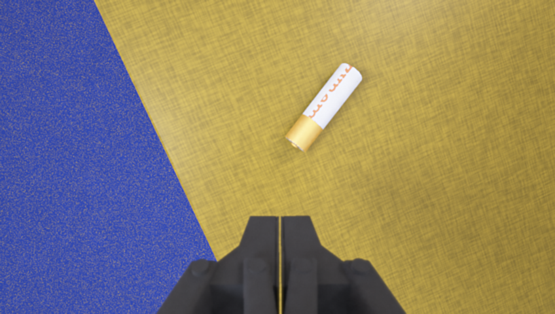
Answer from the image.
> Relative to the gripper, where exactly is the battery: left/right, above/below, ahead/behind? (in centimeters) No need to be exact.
3 cm to the right; 2 cm up; 10 cm forward
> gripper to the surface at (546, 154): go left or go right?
right
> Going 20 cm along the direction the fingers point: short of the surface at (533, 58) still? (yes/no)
no
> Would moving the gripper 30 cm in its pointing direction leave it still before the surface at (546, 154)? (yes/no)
no
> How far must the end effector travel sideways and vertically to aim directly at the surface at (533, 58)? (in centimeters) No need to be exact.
20 cm to the right; 5 cm up
